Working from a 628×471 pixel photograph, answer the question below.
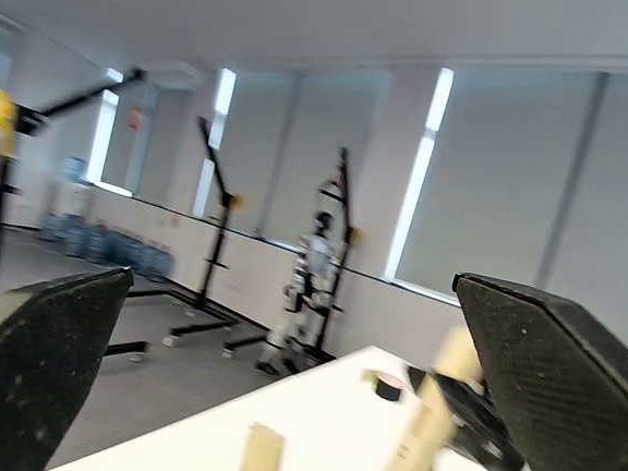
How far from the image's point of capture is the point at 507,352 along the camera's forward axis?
0.243 ft

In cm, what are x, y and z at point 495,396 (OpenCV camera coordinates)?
(4.3, 3.8, 7.9)

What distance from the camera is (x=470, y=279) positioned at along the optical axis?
0.093 metres

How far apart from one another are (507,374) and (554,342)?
17 mm

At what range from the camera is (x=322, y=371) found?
3.314 feet

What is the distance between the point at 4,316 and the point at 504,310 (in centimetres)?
9.8

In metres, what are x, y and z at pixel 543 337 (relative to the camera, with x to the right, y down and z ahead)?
(0.043, 0.019, 0.064)

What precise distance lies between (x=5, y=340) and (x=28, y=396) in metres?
0.012

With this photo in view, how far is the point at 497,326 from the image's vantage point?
79 millimetres

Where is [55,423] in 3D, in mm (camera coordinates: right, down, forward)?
(-51, 37, 61)

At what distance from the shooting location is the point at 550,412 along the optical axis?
0.198 ft

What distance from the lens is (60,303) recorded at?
0.065 metres

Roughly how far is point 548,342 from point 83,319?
0.316 ft

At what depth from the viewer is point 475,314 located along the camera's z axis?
0.289 ft

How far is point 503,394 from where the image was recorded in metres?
0.075

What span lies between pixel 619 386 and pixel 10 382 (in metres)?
0.093

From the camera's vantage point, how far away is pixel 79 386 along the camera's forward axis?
2.79 inches

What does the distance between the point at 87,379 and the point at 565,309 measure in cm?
10.4
